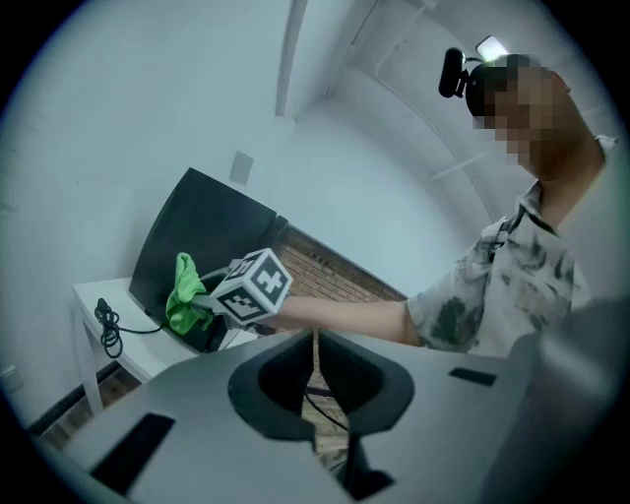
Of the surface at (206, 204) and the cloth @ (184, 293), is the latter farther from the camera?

No.

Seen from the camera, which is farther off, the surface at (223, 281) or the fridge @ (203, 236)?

I think the fridge @ (203, 236).

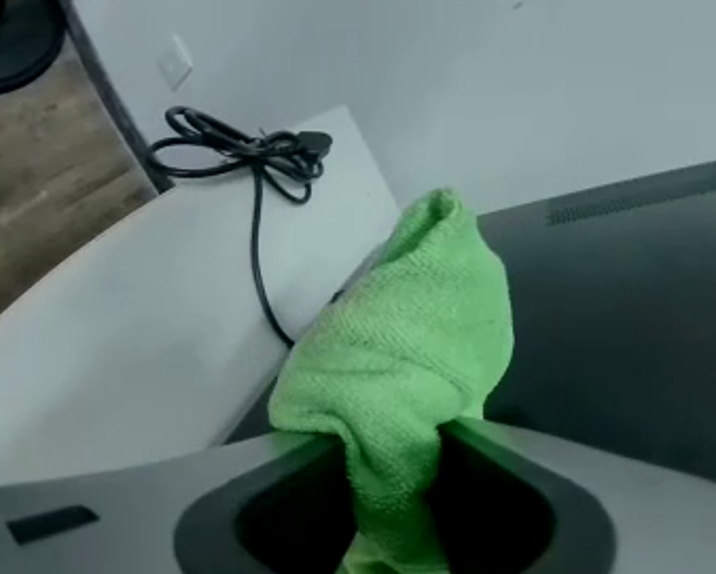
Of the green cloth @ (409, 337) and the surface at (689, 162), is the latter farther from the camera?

Yes.

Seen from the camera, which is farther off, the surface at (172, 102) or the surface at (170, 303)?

I think the surface at (172, 102).

